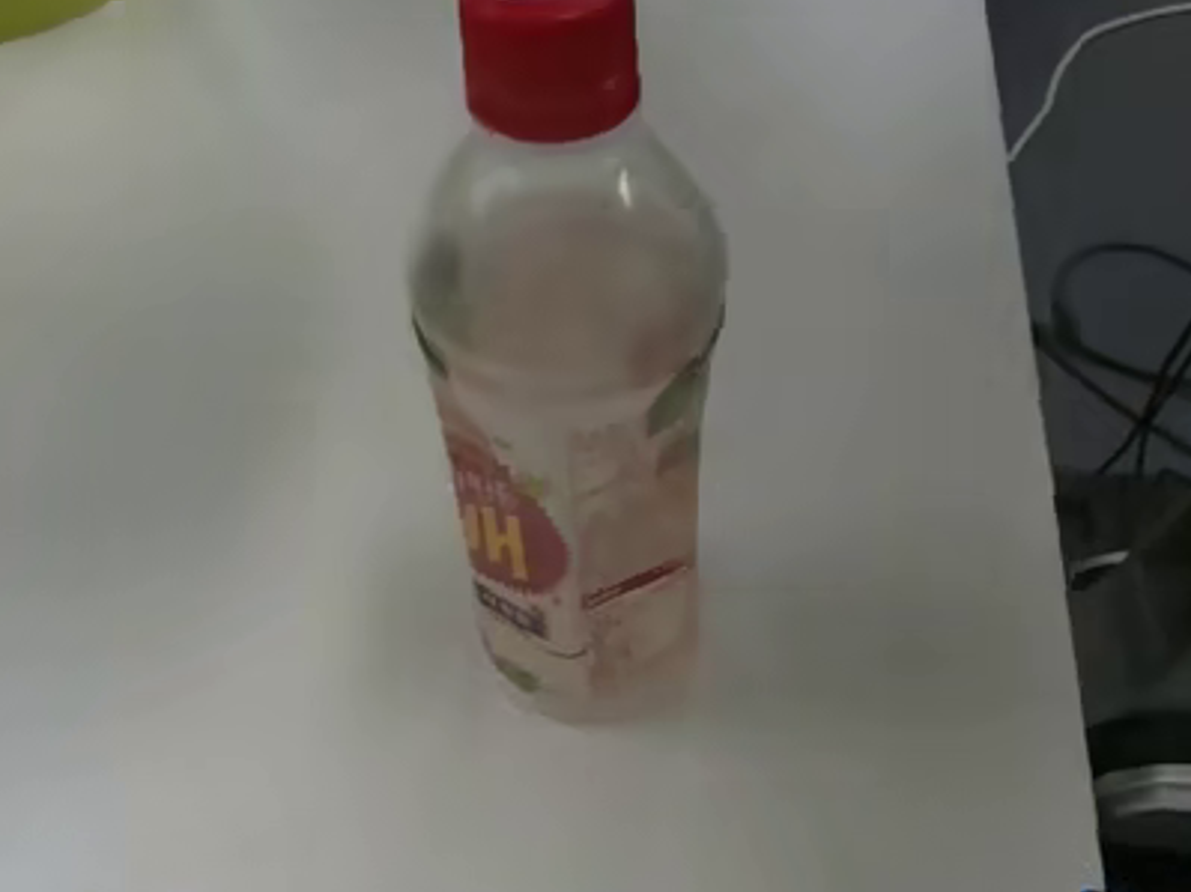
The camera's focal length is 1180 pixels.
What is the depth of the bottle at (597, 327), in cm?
24.1
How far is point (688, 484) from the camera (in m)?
0.282
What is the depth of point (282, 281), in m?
0.462
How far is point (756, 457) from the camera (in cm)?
41.2
